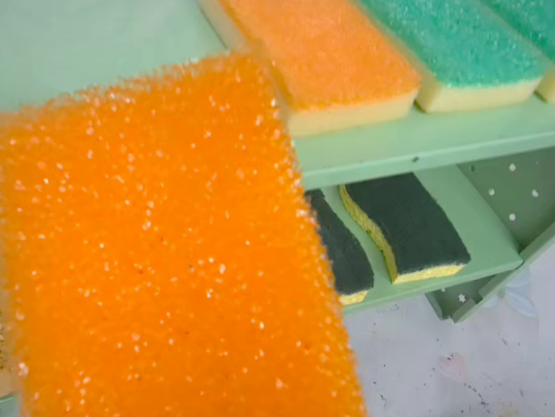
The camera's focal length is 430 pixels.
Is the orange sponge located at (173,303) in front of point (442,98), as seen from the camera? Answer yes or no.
yes
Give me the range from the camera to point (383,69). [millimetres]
217 millimetres
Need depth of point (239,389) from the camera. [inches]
3.1 inches
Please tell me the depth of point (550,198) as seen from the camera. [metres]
0.396 metres
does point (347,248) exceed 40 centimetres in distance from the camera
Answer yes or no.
no
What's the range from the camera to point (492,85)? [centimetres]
24.2 centimetres
